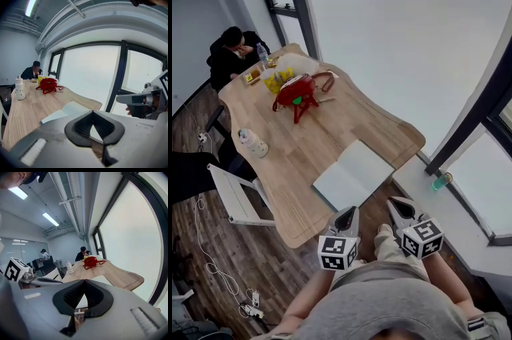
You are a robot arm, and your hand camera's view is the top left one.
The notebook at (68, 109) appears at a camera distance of 313 mm.
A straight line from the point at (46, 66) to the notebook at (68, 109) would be 2396 mm long.
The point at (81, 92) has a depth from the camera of 1104 mm.
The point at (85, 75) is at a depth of 1037 mm.
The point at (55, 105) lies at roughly 350 mm from the camera.
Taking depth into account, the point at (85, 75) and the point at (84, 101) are 632 mm apart.
